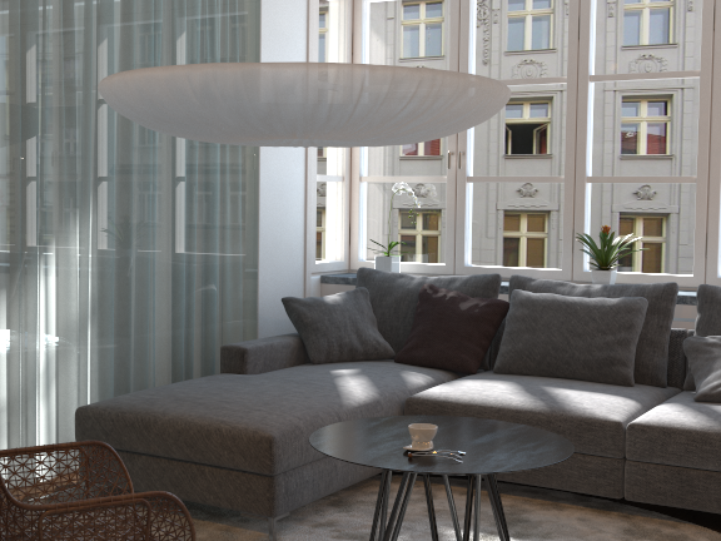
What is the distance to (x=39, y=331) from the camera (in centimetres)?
447

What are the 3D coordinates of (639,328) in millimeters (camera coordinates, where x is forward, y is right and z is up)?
(5038, 1255, -263)

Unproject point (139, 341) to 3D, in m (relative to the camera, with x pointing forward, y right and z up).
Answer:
(5.02, -1.01, -0.32)

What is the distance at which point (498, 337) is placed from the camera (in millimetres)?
5572

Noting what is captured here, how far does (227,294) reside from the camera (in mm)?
5587

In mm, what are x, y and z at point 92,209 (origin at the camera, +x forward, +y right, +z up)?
(4709, -1151, 260)

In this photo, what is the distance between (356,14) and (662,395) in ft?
9.69

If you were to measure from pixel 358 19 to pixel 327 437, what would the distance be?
3.56 m

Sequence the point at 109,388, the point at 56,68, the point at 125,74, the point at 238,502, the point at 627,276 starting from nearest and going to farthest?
the point at 125,74
the point at 238,502
the point at 56,68
the point at 109,388
the point at 627,276

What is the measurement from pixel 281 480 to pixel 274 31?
2.75 m

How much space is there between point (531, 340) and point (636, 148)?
5804cm

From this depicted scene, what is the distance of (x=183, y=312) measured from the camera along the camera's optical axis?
5.28 meters

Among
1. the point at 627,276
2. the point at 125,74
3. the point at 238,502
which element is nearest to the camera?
the point at 125,74

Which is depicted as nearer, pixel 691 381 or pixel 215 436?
pixel 215 436

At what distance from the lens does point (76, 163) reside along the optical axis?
4620 mm

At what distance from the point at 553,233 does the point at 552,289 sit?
5916 cm

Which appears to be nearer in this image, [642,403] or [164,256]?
[642,403]

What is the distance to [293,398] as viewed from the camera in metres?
4.46

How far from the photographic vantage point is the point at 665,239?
60.0 m

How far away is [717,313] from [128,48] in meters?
2.87

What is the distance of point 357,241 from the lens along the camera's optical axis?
660 centimetres

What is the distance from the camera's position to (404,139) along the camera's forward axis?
385cm

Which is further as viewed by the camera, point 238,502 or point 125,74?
point 238,502
